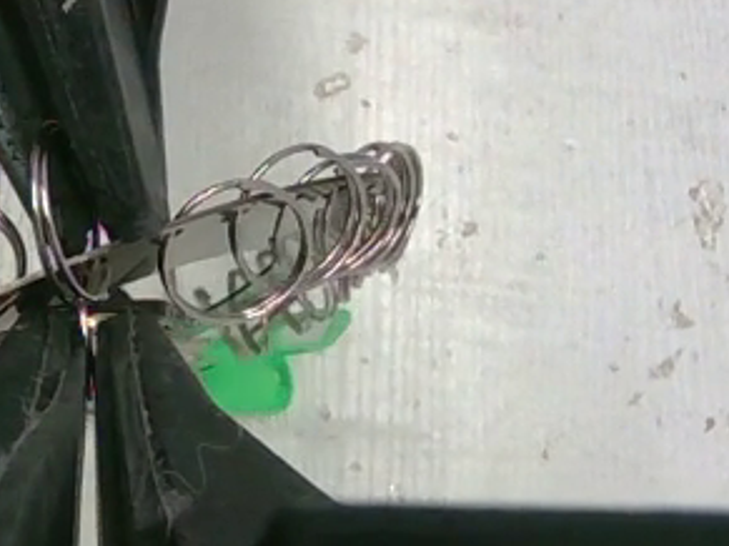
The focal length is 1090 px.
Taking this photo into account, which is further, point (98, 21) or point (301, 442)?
point (301, 442)

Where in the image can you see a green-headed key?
(264, 364)

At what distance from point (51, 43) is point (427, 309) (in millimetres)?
241

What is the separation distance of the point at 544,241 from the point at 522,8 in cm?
7.8

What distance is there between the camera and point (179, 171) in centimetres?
34.8

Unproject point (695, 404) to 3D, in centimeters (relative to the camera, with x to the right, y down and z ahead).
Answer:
(9.7, 3.9, 36.3)

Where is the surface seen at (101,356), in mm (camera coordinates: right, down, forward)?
(-31, 10, 127)

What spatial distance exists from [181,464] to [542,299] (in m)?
0.279

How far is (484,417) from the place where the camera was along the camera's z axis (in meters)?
0.352

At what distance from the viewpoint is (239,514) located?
0.266 feet

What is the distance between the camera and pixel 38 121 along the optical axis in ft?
0.424

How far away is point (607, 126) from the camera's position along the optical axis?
37.2cm

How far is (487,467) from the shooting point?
35.0cm

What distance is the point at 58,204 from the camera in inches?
5.30

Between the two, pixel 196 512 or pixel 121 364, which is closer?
pixel 196 512

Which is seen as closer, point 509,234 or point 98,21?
point 98,21

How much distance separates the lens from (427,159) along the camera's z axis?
0.361 meters

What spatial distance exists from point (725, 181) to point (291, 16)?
0.146m
